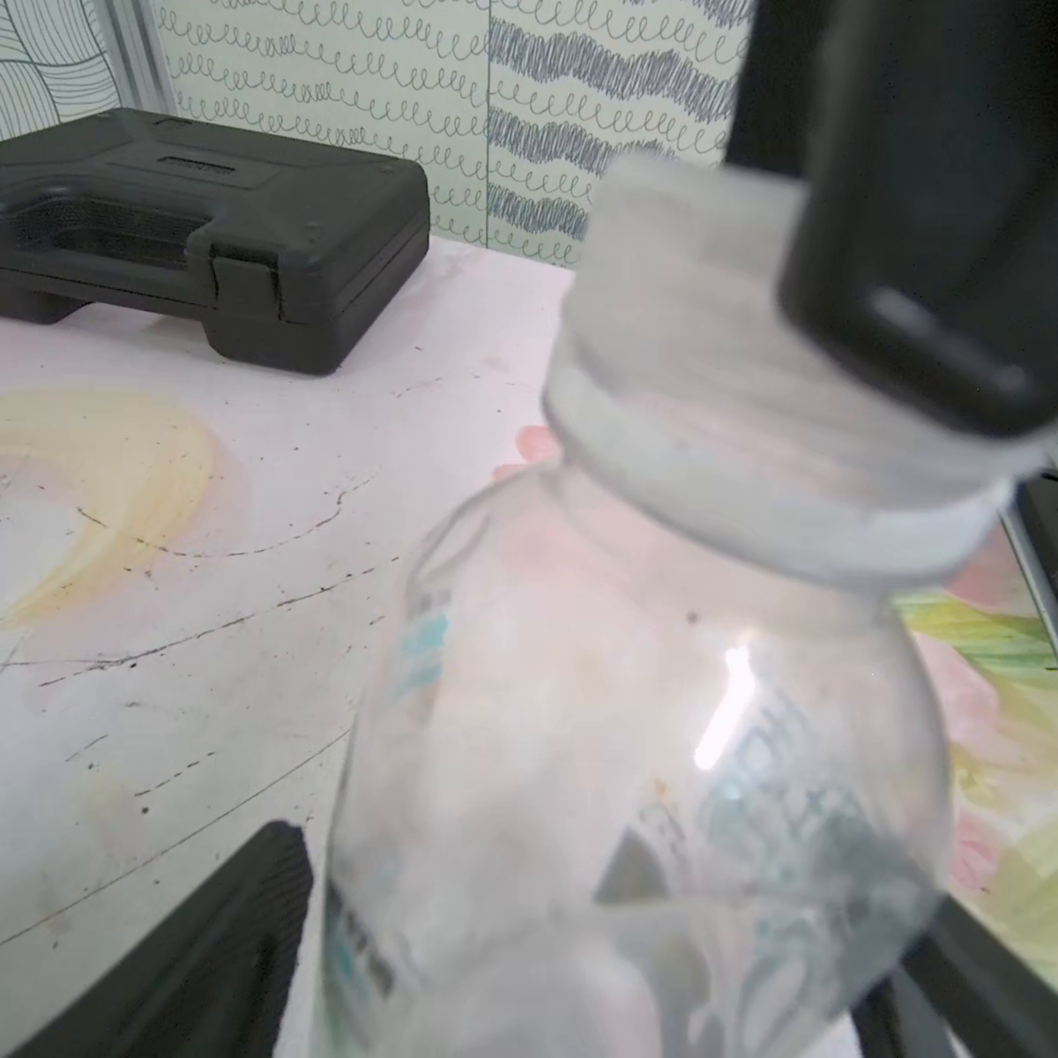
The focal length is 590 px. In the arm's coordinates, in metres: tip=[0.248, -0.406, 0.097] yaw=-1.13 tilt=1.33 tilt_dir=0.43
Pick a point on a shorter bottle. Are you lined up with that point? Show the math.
Shorter bottle: pixel (642, 839)
Going straight down, the gripper lands at: (540, 1001)
Gap right in the picture ≈ 0.005 m
Gap up in the picture ≈ -0.013 m, after correcting for the viewing angle (in raw pixels, the point is above the landing spot)
Picture right, in the arm's axes = (cos(yaw), sin(yaw)) = (cos(-1.13), sin(-1.13)) = (0.427, -0.904)
Picture up, in the arm's axes = (-sin(yaw), cos(yaw)) = (0.904, 0.427)
Move = gap right · picture right + gap up · picture up = 0.005 · (0.427, -0.904) + (-0.013) · (0.904, 0.427) = (-0.010, -0.010) m
Target = tip + move = (0.248, -0.406) + (-0.010, -0.010) = (0.238, -0.416) m
Length of the move = √((-0.010)² + (-0.010)²) = 0.014 m
Lined up (within 0.02 m)? 0.014 < 0.02, so yes
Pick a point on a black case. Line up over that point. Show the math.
Black case: pixel (260, 233)
Going straight down, the gripper lands at: (540, 1001)
Gap right in the picture ≈ -0.155 m
Gap up in the picture ≈ 0.276 m
Picture right, in the arm's axes = (cos(yaw), sin(yaw)) = (cos(-1.13), sin(-1.13)) = (0.427, -0.904)
Picture up, in the arm's axes = (-sin(yaw), cos(yaw)) = (0.904, 0.427)
Move = gap right · picture right + gap up · picture up = -0.155 · (0.427, -0.904) + 0.276 · (0.904, 0.427) = (0.183, 0.258) m
Target = tip + move = (0.248, -0.406) + (0.183, 0.258) = (0.431, -0.148) m
Length of the move = √(0.183² + 0.258²) = 0.316 m
Lined up before moving (within 0.02 m)? 0.316 ≥ 0.02, so no
